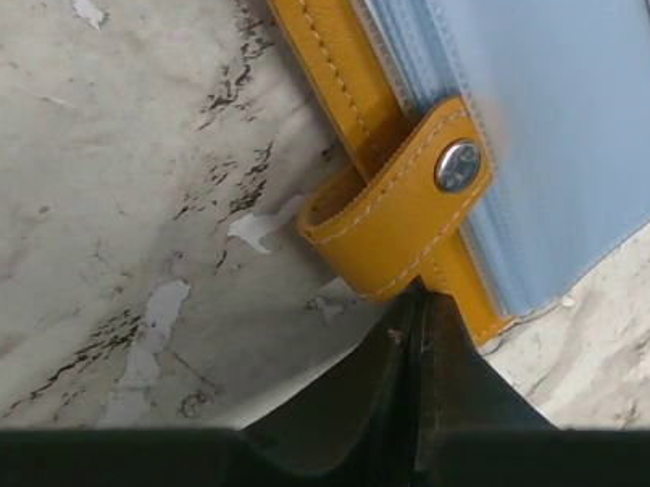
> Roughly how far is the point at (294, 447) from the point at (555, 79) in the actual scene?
8.0 cm
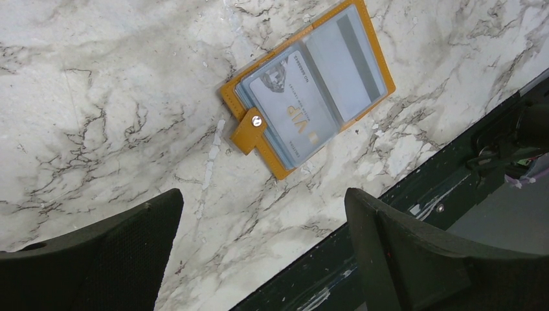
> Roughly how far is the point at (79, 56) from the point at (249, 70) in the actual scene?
11.9 cm
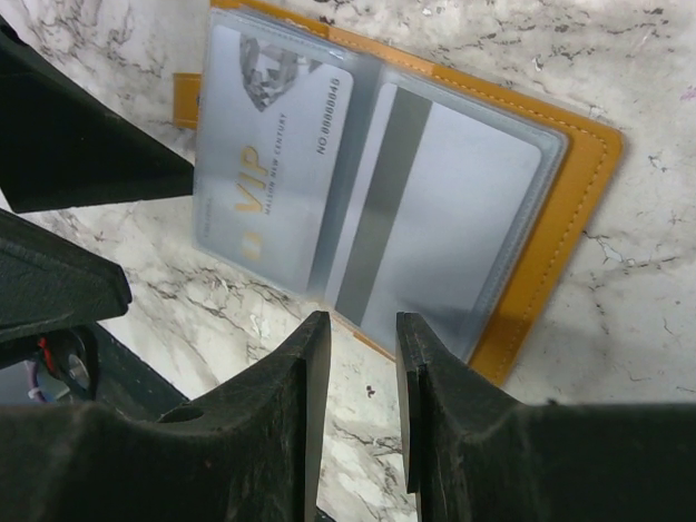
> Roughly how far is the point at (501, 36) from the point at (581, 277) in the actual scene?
7.2 cm
